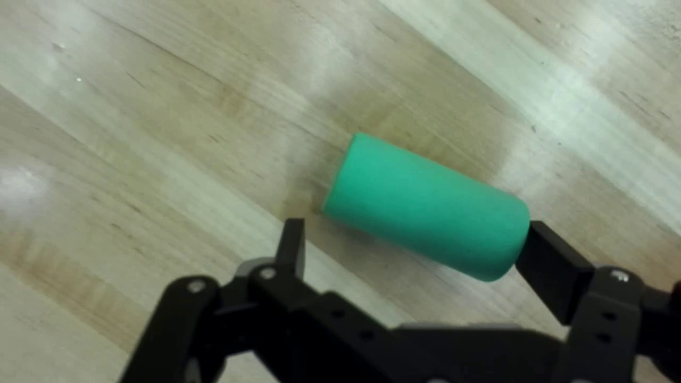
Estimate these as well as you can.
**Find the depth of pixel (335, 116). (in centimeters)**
Pixel (335, 116) sits about 17.8 centimeters away.

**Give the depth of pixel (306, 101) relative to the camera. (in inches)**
Maybe 7.0 inches.

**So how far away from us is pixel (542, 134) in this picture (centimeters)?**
Estimated at 17.4 centimeters.

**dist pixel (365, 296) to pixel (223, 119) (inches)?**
Close to 4.3 inches.

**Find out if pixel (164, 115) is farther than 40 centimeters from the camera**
no

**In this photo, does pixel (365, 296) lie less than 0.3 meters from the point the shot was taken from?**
yes

